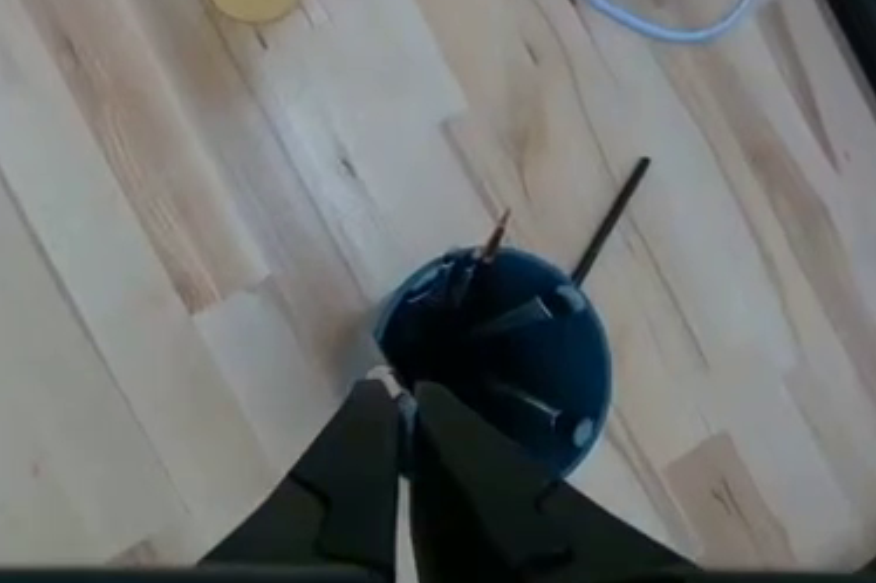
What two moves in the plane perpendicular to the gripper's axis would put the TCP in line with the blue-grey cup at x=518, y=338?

Right 59 mm, then down 62 mm.

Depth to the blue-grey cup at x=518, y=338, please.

Approximately 281 mm.

